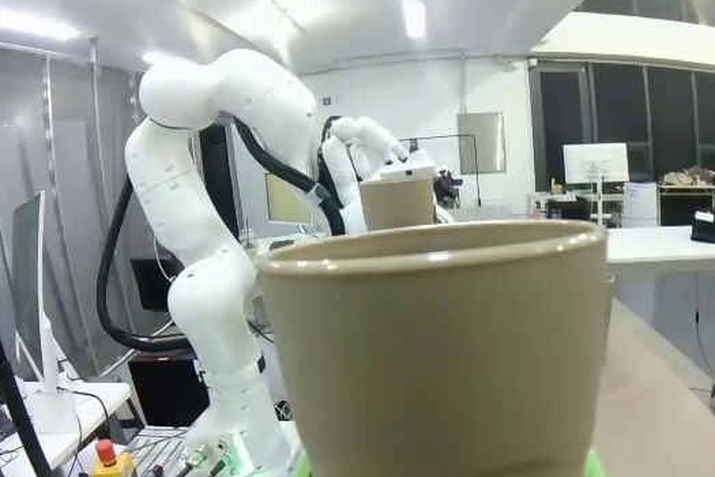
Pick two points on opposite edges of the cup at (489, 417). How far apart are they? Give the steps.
True size ≈ 6.3 cm
Opposite edges: (295, 421), (594, 416)
Size in pixels = √((594 - 295)² + (421 - 416)²) = 299 px
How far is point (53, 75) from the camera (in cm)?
259.9
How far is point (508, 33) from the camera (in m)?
4.377
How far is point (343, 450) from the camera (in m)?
0.090
